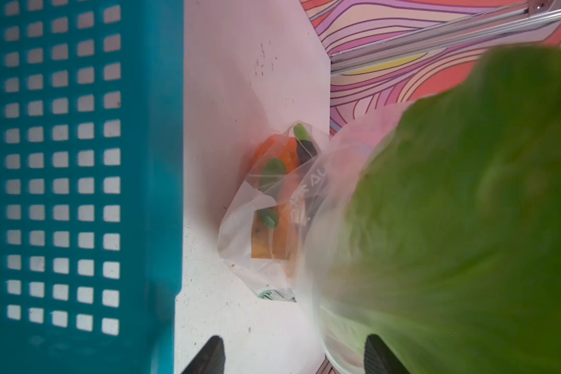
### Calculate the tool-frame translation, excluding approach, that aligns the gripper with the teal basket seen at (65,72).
It's 0.092m to the left and 0.091m up in the gripper's frame.

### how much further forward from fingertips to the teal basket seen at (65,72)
0.051m along the approach axis.

